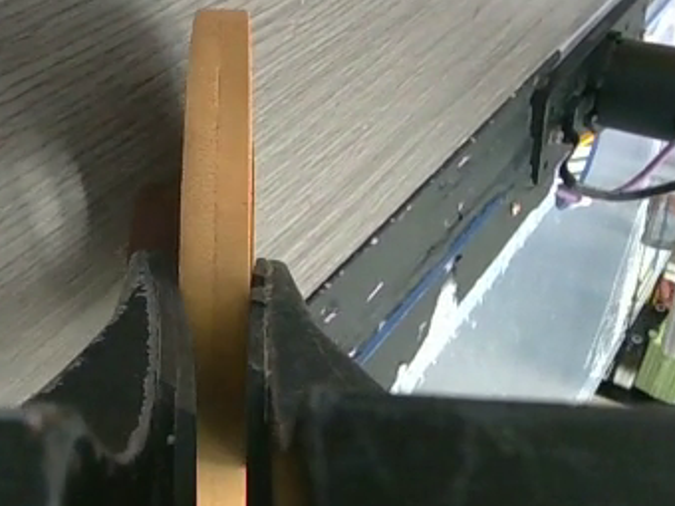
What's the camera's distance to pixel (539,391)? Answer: 75.8 cm
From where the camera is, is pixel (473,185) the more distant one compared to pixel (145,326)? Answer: yes
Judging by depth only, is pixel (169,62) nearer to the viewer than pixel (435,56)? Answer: yes
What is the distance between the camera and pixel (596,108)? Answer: 54.5 cm
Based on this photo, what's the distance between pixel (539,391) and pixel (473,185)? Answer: 36.6 cm
